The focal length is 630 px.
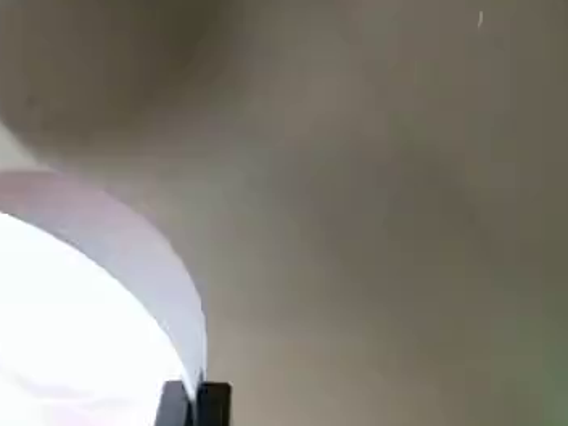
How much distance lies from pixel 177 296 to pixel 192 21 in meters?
0.120

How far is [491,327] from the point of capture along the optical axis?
14.10 inches

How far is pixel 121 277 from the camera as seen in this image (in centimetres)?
14.2

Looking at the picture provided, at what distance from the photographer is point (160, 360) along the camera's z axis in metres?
0.203

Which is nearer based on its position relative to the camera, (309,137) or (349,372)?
(309,137)

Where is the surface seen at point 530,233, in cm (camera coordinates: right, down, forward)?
(12.5, 1.0, 33.0)

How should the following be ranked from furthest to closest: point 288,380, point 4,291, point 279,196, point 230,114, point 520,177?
point 288,380
point 520,177
point 279,196
point 230,114
point 4,291

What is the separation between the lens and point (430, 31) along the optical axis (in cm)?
26.0

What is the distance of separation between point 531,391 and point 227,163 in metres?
0.252

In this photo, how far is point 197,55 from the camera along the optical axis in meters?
0.241

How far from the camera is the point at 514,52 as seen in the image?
27.4 centimetres

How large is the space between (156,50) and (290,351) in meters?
0.174

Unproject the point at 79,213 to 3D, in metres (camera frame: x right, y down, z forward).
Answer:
(-0.050, 0.000, 0.150)

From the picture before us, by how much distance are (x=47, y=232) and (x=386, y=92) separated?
17.5 centimetres

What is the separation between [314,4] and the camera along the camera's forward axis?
0.242 meters

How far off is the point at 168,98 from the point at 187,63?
1.6 centimetres

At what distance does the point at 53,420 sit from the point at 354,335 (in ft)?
0.568

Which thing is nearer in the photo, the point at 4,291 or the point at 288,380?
the point at 4,291

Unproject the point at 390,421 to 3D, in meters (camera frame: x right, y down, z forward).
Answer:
(0.062, 0.124, 0.380)

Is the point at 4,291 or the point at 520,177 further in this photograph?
the point at 520,177

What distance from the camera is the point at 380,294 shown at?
32.7cm

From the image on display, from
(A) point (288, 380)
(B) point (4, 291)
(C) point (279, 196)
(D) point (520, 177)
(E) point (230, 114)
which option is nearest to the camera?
(B) point (4, 291)

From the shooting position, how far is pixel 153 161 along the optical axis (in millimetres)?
259
